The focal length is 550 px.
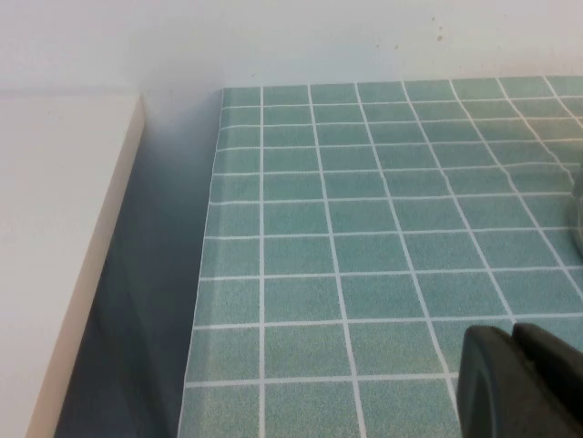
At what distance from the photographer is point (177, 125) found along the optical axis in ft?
1.975

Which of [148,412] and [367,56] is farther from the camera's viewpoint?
[148,412]

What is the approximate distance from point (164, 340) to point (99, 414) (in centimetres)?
13.6

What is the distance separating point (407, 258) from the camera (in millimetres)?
368

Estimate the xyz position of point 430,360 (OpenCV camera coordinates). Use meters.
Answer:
(0.078, 0.074, 0.303)

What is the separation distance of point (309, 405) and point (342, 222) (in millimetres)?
155

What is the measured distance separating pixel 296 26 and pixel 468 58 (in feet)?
0.600

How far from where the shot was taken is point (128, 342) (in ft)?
2.351

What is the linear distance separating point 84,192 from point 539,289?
0.338 m

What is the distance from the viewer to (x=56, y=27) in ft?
1.742

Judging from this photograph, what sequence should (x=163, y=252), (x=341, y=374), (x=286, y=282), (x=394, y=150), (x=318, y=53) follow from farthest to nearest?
1. (x=163, y=252)
2. (x=318, y=53)
3. (x=394, y=150)
4. (x=286, y=282)
5. (x=341, y=374)

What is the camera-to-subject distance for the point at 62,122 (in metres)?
0.532

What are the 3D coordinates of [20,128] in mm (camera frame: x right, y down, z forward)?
(-253, -93, 526)

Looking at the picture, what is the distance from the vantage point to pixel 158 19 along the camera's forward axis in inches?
20.88

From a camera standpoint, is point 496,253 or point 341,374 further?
point 496,253

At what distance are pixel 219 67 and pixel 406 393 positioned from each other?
39.4 cm

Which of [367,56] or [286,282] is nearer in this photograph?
[286,282]

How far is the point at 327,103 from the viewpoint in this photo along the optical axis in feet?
1.802

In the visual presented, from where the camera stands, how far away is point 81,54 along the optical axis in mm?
549

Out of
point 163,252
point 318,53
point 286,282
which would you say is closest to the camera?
point 286,282

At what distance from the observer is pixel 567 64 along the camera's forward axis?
0.584 meters

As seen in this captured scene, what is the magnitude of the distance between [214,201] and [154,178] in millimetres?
244

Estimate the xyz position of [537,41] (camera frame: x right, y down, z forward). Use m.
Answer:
(0.255, -0.189, 0.567)
